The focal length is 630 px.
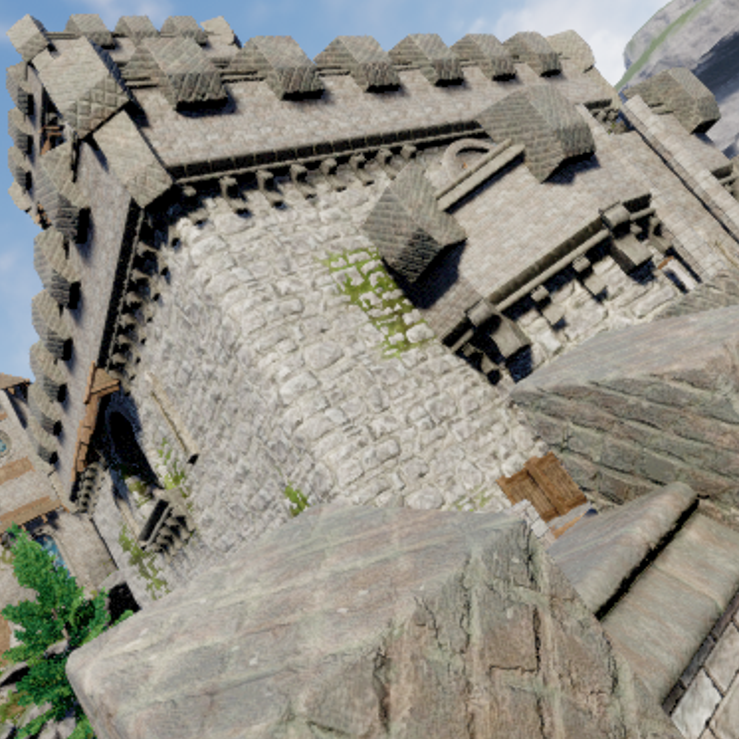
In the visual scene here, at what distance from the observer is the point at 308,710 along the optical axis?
5.43 ft

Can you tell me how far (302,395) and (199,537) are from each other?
27.8 feet

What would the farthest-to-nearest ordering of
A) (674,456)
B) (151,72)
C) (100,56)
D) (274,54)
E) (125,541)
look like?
(125,541), (274,54), (151,72), (100,56), (674,456)

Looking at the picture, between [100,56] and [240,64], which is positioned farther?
[240,64]

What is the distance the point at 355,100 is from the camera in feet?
57.7

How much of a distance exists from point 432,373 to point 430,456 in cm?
207

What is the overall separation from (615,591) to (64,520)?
42.6 metres

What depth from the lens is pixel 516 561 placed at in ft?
7.12

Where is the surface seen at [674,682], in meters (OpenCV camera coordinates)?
(1.30, 1.33, 2.76)

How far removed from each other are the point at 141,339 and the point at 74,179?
4230mm

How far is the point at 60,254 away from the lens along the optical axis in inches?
695

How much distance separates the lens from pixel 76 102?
519 inches

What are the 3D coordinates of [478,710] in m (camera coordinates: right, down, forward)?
(0.31, 0.98, 1.85)

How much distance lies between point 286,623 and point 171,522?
18161 mm

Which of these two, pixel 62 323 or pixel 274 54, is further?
pixel 62 323

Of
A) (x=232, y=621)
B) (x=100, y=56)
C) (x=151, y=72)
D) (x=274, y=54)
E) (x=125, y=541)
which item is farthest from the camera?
(x=125, y=541)

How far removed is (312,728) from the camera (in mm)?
1638

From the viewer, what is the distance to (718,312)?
14.2 feet

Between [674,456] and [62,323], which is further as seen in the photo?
[62,323]

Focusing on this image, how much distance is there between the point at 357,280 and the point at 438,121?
7246 millimetres

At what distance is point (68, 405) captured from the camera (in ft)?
75.4

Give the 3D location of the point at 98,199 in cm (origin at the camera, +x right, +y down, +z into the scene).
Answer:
(-643, -405, 1480)

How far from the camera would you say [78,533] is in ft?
129
